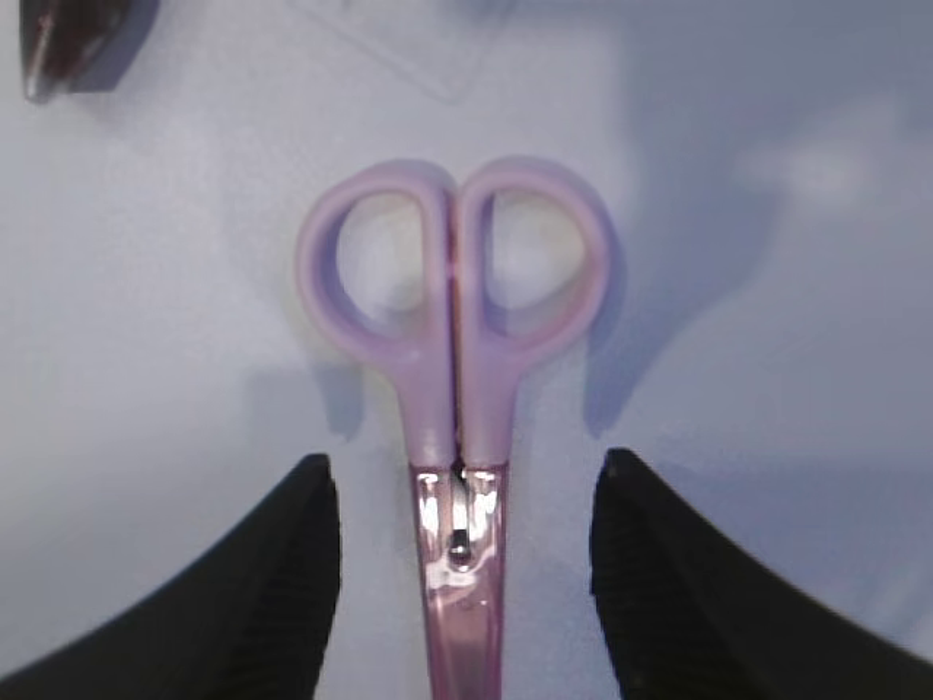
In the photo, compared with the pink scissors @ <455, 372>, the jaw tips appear lower.
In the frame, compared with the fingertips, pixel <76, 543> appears lower.
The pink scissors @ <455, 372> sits 2 centimeters from the gripper's fingertips.
